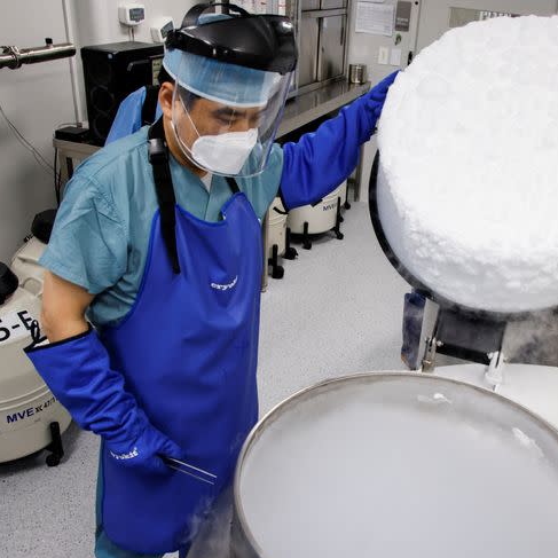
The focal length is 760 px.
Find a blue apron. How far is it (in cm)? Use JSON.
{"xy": [187, 364], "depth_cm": 166.7}
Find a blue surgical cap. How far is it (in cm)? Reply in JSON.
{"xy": [220, 76], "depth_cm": 149.0}
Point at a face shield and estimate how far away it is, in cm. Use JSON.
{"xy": [230, 89], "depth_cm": 151.5}
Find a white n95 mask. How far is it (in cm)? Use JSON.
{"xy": [225, 150], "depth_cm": 157.2}
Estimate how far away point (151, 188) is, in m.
1.583
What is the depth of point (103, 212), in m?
1.525
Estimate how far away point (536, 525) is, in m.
1.345
